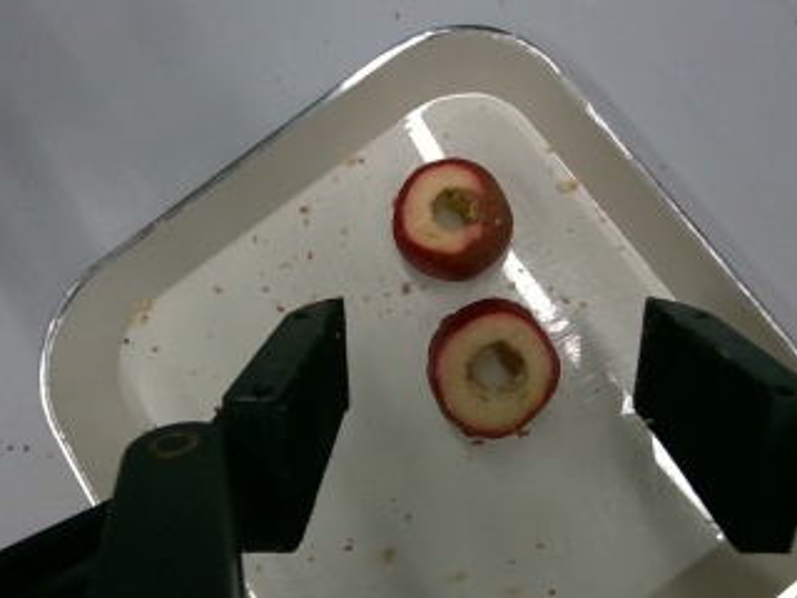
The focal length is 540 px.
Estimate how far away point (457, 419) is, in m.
0.118
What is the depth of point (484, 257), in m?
0.127
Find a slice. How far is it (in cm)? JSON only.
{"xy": [491, 355], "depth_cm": 12.3}
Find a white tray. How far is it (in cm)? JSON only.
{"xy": [549, 512], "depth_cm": 13.0}
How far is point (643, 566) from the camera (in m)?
0.127
